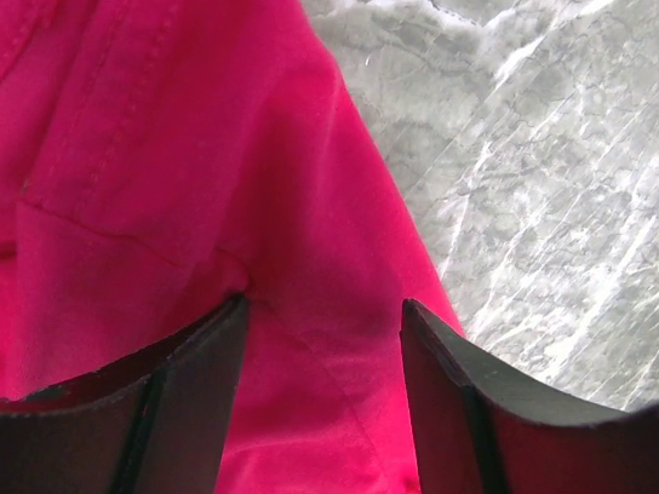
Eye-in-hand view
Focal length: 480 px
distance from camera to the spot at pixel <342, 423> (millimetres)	172
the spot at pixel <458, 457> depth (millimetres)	78
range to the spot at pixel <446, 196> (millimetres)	170
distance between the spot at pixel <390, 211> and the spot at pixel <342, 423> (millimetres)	80
